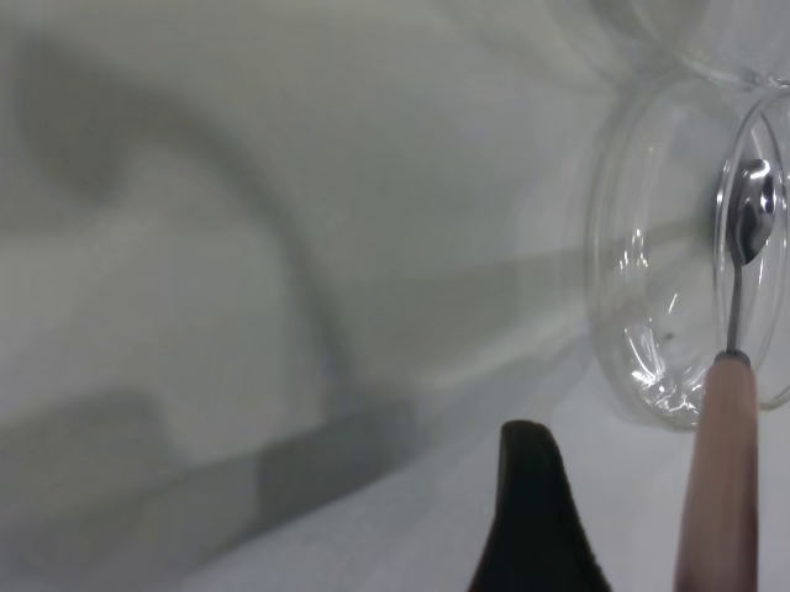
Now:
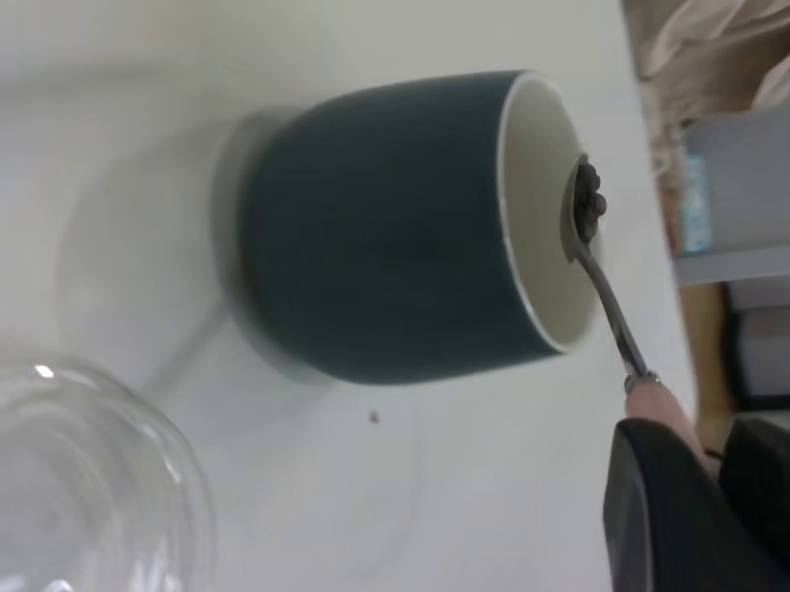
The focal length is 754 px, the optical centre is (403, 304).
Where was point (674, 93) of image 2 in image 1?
out of view
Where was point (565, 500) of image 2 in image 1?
out of view
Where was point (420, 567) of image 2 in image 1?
out of view
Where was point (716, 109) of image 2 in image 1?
out of view
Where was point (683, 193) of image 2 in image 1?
out of view
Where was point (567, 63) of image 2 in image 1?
out of view
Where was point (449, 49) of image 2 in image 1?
out of view
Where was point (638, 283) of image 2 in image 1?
out of view
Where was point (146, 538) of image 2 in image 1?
out of view
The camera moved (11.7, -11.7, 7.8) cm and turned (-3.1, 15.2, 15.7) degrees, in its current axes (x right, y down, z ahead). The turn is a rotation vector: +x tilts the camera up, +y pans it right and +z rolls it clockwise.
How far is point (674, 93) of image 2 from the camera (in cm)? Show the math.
In image 1: out of view, so can't triangulate
Depth by eye ≈ 108.3 cm
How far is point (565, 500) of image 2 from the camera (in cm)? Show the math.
In image 1: out of view, so can't triangulate
Depth by eye ≈ 43.5 cm
